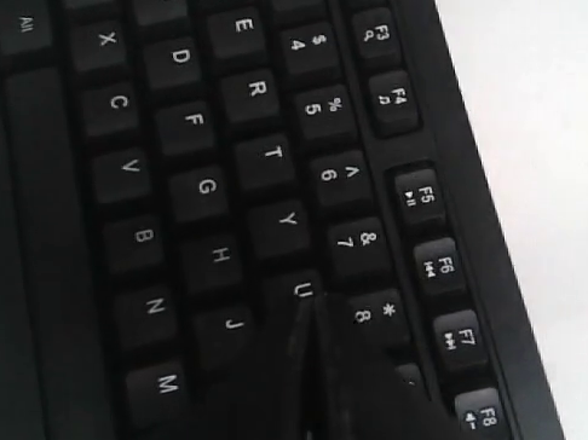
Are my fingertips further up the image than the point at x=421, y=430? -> yes
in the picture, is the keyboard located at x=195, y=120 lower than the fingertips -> no
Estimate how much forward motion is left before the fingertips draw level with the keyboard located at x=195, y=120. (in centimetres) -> 5.9cm
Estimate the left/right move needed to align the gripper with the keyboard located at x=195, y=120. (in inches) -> 1.2in to the left
